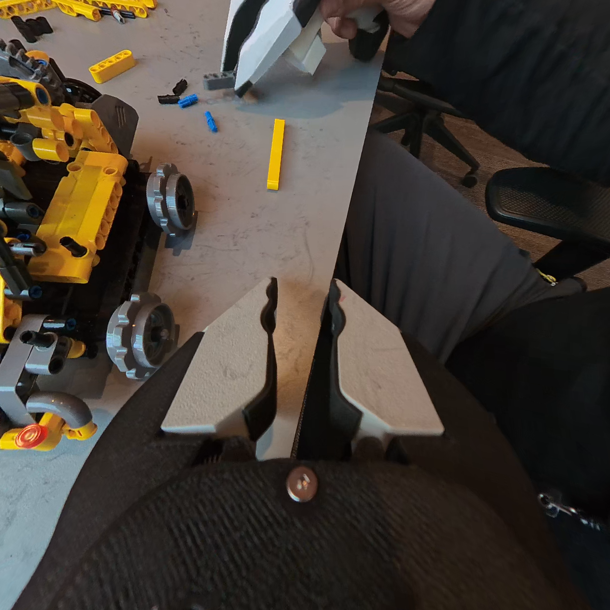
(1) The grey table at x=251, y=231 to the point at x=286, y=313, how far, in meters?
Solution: 0.063 m
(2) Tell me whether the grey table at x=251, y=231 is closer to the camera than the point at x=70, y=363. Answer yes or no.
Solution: no
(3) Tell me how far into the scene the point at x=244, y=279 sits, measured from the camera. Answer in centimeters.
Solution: 16.0 cm
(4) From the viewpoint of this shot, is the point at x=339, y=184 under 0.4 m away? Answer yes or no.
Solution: yes
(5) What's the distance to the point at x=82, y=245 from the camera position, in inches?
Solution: 4.5 in
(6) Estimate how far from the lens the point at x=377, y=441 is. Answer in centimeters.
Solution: 6.0 cm
